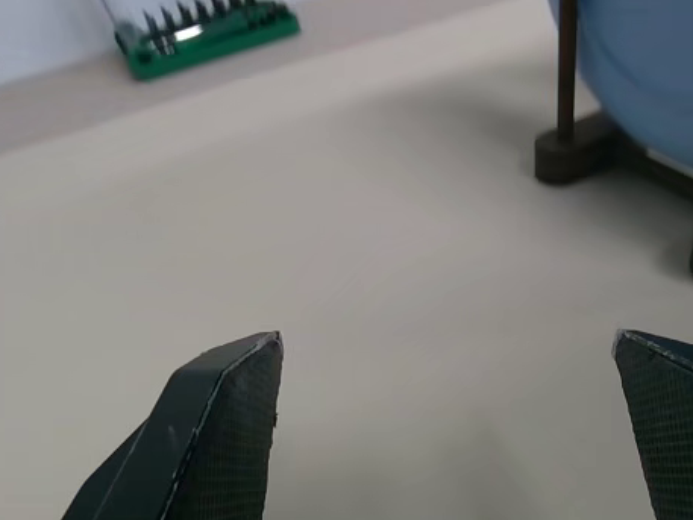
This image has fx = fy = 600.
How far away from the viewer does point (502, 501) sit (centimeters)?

13.6 cm

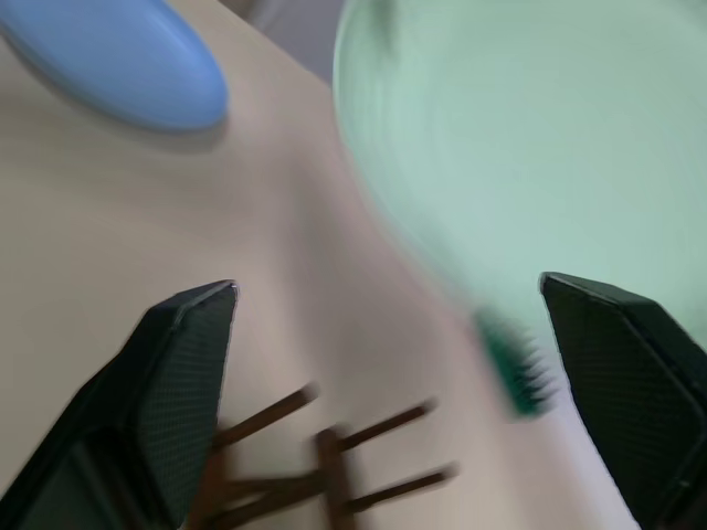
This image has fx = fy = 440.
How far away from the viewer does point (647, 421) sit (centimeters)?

6.6 cm

